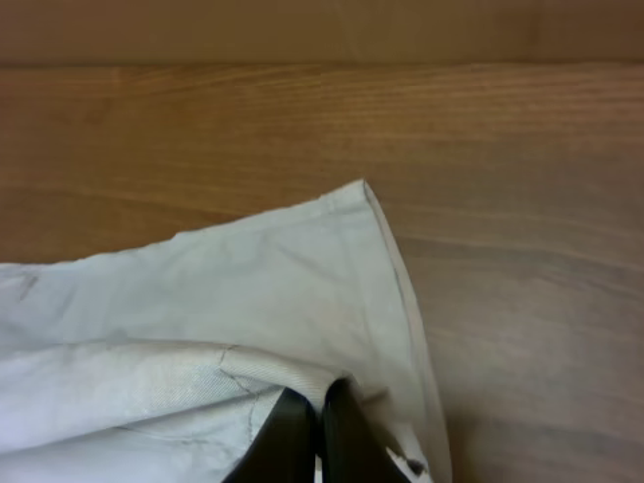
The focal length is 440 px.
With pixel (315, 59) as zero, what's the depth of pixel (93, 50)? -> 9.0 cm
What's the camera's distance to pixel (448, 401)? -> 26.9 cm
Along the viewing direction, how far away is pixel (401, 338)? -> 29.2 cm
Can you tell how far pixel (95, 161) is from the camera? -> 45.9 cm
Compute the depth of pixel (289, 173) in camera coordinates. -> 37.2 cm
Say the depth of pixel (319, 293). -> 32.2 cm
